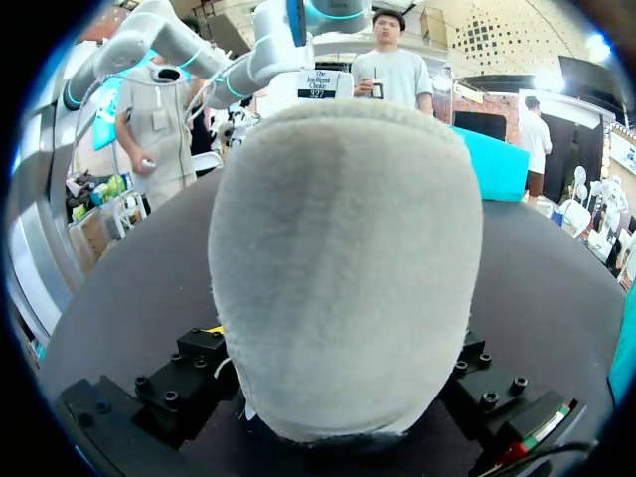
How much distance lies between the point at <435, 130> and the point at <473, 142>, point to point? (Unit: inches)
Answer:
15.1 in
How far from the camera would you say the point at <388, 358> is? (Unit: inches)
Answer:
1.7 in
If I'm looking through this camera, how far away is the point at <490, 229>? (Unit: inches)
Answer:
9.8 in
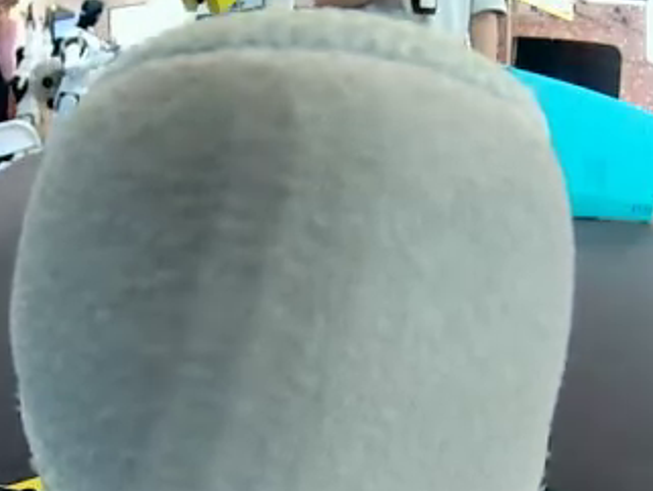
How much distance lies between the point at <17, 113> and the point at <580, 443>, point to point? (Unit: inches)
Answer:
182.9 in
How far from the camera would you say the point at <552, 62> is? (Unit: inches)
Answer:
214.2 in
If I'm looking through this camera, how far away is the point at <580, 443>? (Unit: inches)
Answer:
5.5 in
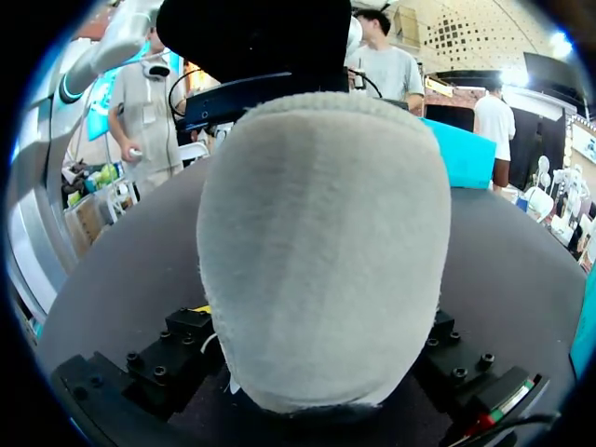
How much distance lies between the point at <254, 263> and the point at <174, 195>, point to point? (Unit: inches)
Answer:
17.3 in
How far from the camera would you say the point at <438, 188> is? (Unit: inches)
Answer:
1.6 in
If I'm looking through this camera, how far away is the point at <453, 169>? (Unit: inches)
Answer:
13.2 in
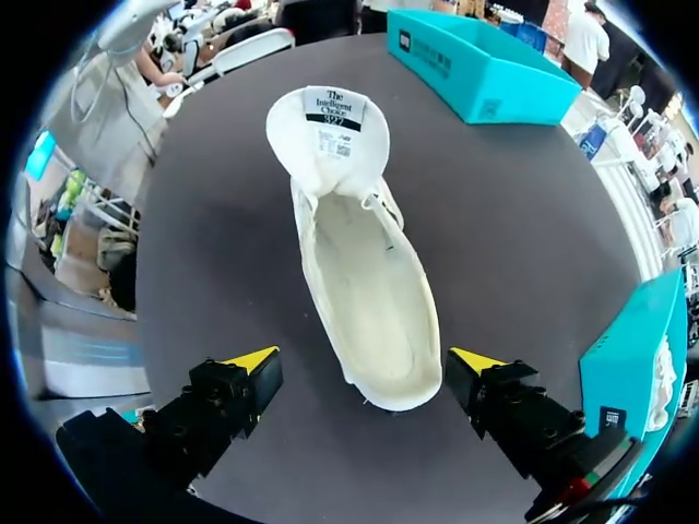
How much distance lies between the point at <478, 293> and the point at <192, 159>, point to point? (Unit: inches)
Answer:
21.0 in
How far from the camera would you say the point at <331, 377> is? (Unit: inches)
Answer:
8.6 in
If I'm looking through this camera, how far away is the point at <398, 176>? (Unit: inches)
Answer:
10.9 in
